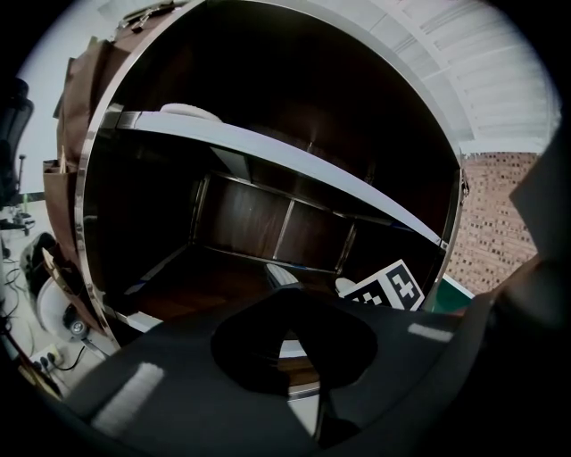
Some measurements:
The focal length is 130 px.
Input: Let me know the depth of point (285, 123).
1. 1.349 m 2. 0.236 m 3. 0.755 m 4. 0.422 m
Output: 4
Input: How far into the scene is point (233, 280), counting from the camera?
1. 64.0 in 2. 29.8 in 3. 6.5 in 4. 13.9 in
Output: 4
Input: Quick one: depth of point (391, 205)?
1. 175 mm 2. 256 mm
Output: 1
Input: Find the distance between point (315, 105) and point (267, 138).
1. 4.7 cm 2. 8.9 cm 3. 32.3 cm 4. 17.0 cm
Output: 3
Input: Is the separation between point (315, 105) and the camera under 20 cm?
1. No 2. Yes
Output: 1
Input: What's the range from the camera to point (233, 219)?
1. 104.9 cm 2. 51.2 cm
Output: 2
